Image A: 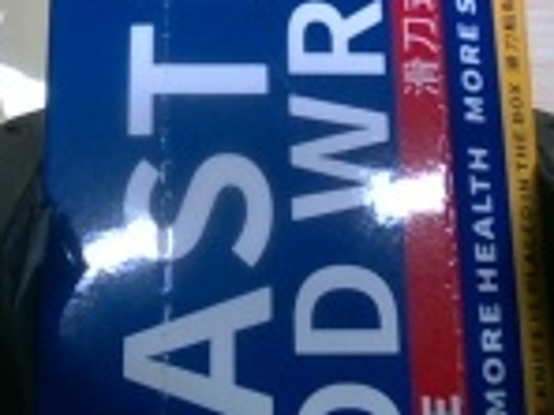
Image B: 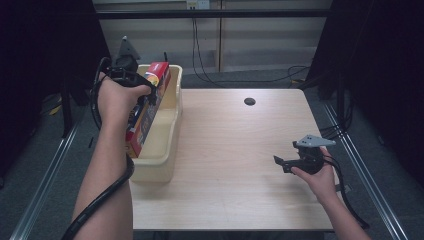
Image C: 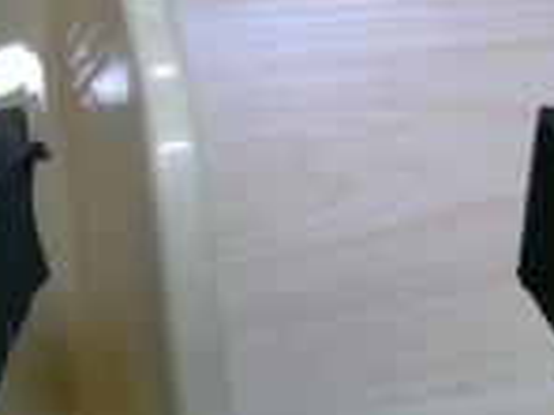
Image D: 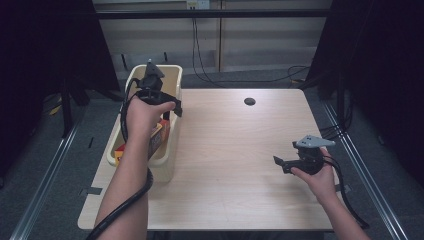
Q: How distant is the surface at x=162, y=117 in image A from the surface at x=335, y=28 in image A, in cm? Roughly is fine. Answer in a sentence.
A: Going straight from the surface at x=335, y=28 in image A to the surface at x=162, y=117 in image A covers 2 cm.
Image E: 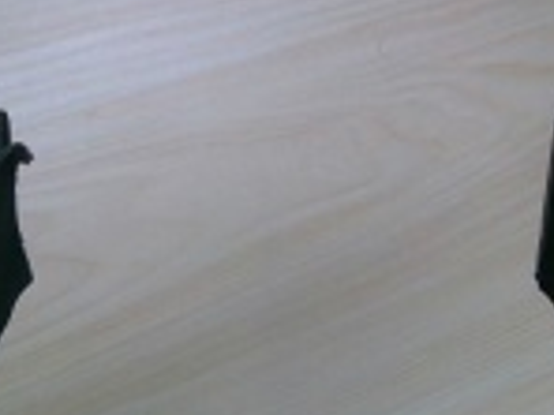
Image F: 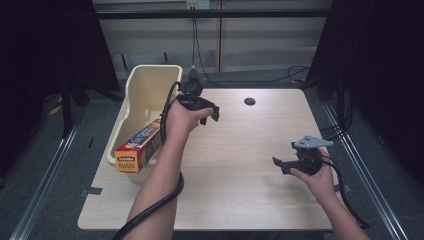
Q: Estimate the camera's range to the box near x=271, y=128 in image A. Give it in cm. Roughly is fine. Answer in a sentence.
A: The box near x=271, y=128 in image A lies at roughly 8 cm from the camera.
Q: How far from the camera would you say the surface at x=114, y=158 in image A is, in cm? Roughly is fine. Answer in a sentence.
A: Looking through the camera, the surface at x=114, y=158 in image A is about 8 cm away.
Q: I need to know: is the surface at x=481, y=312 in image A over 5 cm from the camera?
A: yep
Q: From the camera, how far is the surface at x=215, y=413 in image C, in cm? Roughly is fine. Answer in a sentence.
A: By my estimate, the surface at x=215, y=413 in image C is 16 cm from the camera.
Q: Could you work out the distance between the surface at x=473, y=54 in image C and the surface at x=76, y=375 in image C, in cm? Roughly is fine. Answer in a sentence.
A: The distance of the surface at x=473, y=54 in image C from the surface at x=76, y=375 in image C is about 21 cm.
